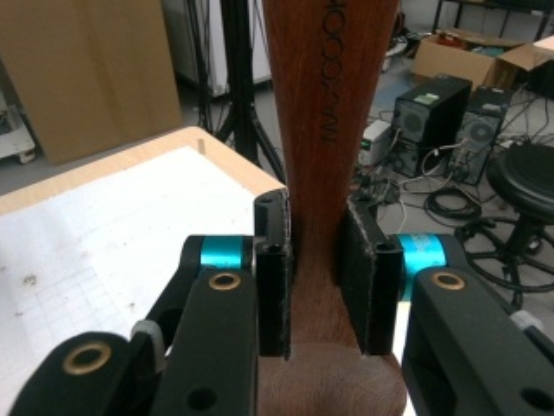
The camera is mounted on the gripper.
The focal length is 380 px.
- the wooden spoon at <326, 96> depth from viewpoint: 0.069 meters
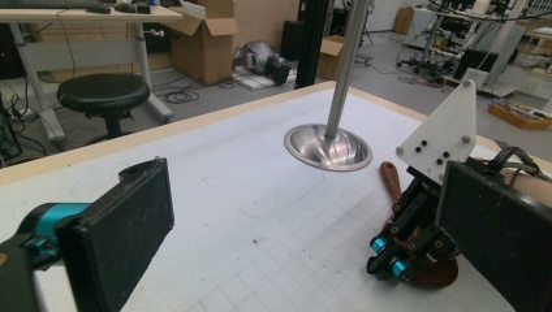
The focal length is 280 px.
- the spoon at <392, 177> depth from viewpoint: 0.406 meters
